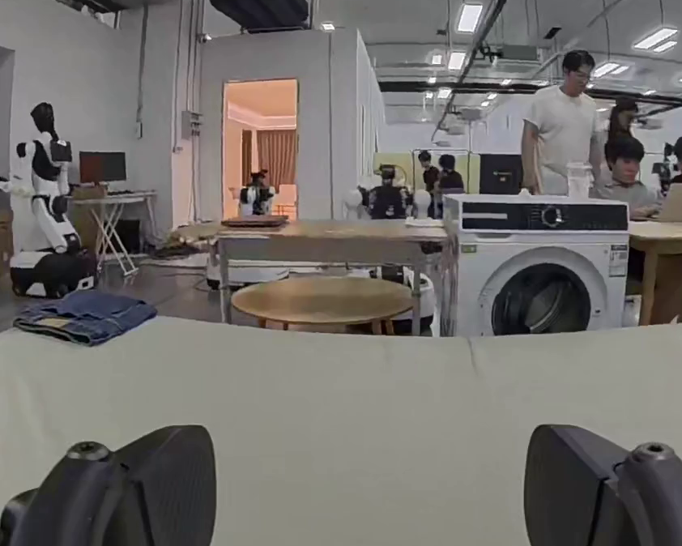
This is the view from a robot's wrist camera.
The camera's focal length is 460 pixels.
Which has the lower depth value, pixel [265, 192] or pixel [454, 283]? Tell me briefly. Pixel [454, 283], I think.
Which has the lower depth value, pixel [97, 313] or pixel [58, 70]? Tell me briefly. Pixel [97, 313], I think.
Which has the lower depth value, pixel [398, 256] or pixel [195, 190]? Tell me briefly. Pixel [398, 256], I think.
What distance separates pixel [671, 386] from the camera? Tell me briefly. Approximately 2ft.
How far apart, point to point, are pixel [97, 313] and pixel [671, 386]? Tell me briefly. Approximately 4ft.
